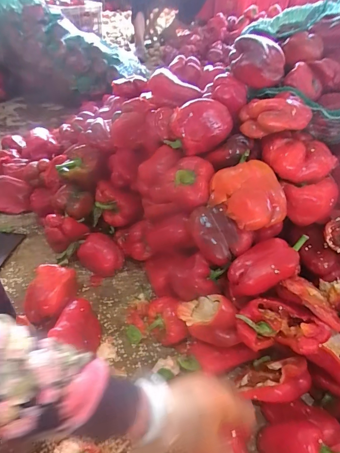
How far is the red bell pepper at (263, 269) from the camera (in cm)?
51.7
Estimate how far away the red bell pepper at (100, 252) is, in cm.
71.8
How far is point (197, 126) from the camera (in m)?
0.60
